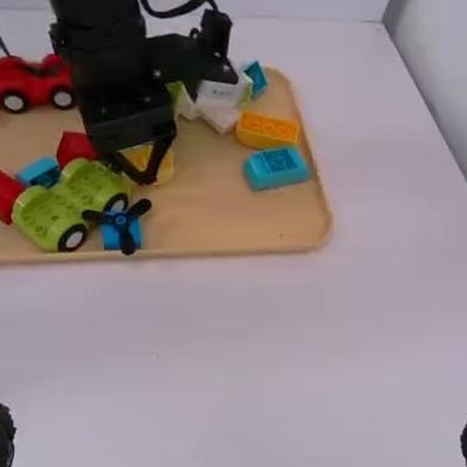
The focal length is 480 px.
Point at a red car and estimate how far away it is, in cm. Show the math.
Position in the image: (33, 82)
Edges: (28, 62), (32, 108)
Apparent span = √((32 − 28)² + (108 − 62)²) = 46 px
Physical span ≈ 4.8 cm
Distance from the camera = focal length × physical span / apparent span = 480 × 4.8 / 46 = 50.1 cm
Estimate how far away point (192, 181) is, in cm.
47.1
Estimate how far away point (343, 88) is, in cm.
59.6
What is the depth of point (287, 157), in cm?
48.2
